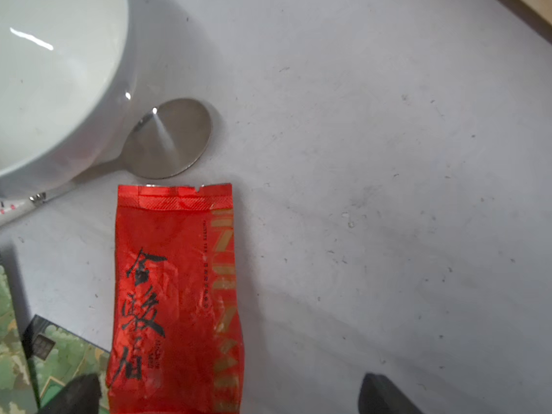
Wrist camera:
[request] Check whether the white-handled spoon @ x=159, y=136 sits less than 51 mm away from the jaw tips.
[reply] no
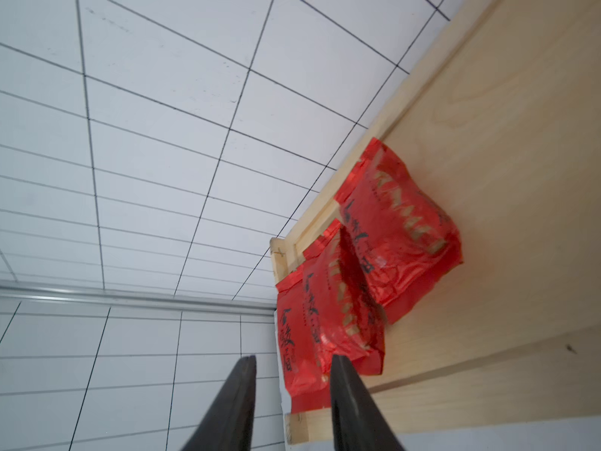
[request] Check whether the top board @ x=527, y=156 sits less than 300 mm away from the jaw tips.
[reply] yes
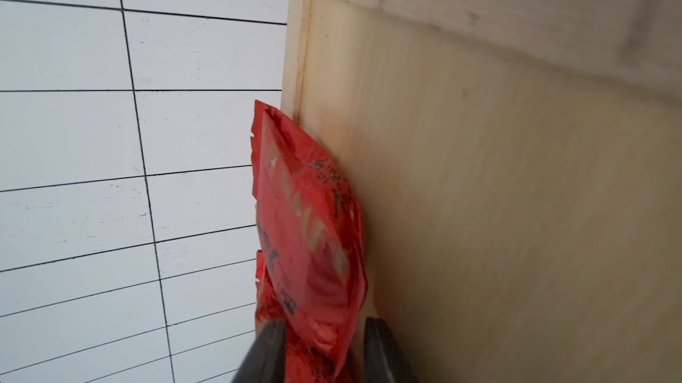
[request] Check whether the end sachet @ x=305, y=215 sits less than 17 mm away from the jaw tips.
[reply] no
